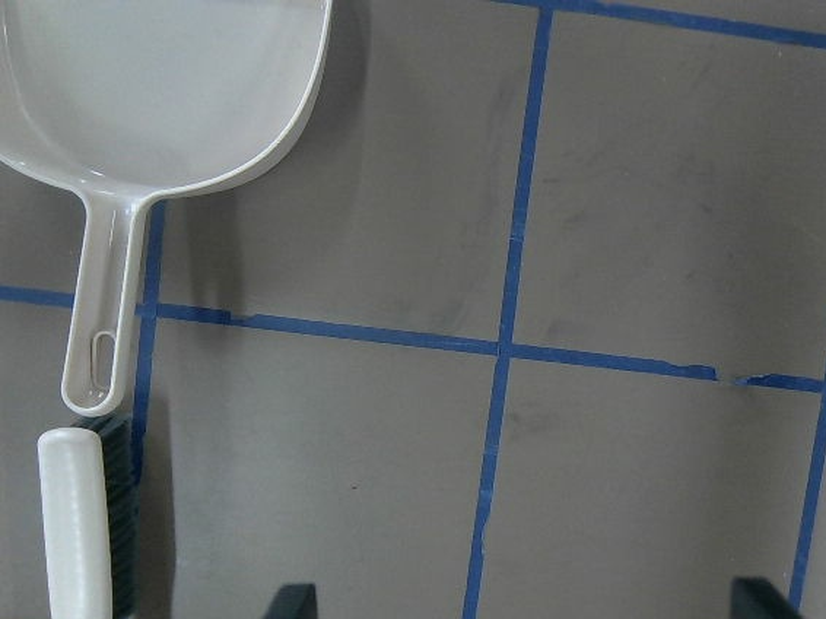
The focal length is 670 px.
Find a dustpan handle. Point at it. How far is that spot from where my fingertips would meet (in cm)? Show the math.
Where the fingertips would meet: pixel (521, 599), depth ≈ 16.0 cm
Dustpan handle: pixel (114, 229), depth ≈ 41.6 cm
Forward = object depth - fingertip depth = 41.6 - 16.0 = 25.6 cm
Right of the fingertips ≈ -23.4 cm
Down from the fingertips ≈ -13.2 cm
Straight-line distance = sqrt(forward^2 + right^2 + down^2) = sqrt(25.6^2 + (-23.4)^2 + (-13.2)^2) = 37.1 cm
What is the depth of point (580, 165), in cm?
46.4
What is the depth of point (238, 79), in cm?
44.9
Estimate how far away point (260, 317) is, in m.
0.463
